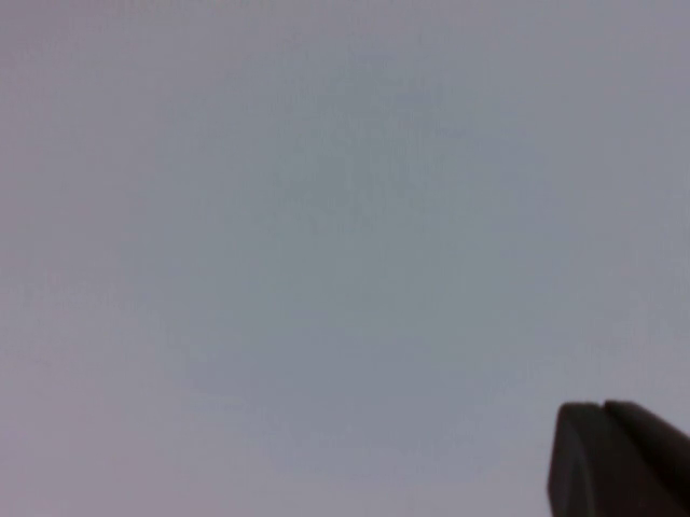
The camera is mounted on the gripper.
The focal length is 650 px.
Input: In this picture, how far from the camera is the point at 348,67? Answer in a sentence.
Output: Along the camera's viewing axis, the point at 348,67 is 12.5 inches out.
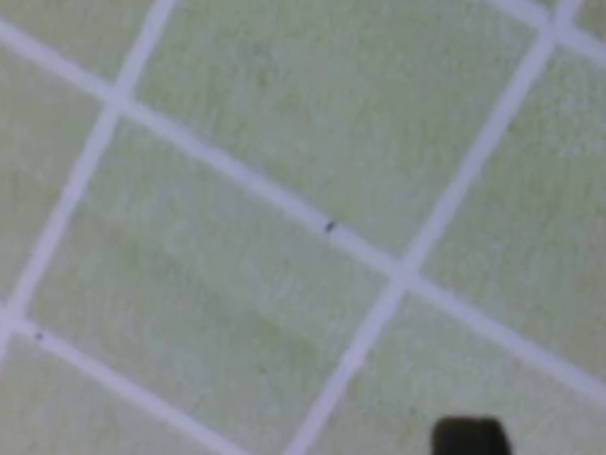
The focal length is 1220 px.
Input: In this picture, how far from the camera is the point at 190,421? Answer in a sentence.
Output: Along the camera's viewing axis, the point at 190,421 is 7.6 inches out.
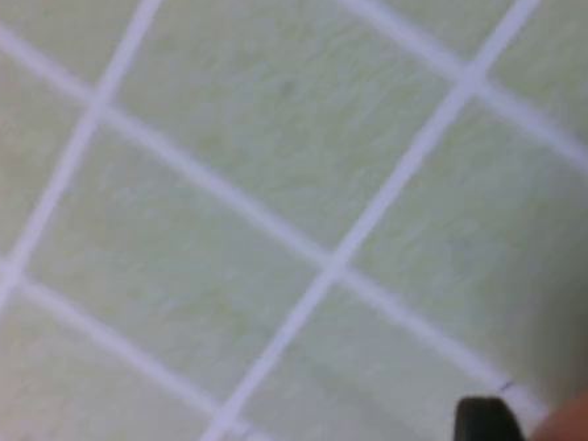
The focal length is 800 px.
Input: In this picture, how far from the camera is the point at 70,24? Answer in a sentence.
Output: Along the camera's viewing axis, the point at 70,24 is 5.6 inches out.
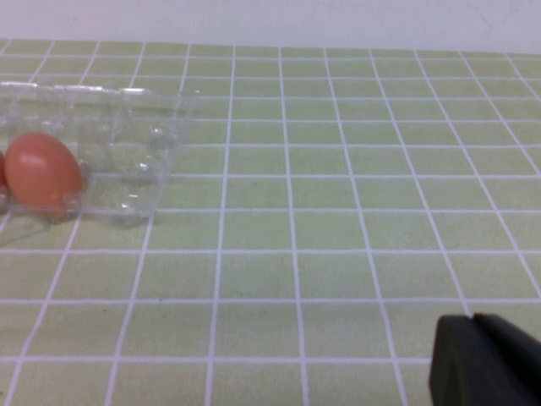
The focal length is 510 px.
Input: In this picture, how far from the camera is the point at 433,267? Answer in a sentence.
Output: Along the camera's viewing axis, the point at 433,267 is 12.6 inches out.
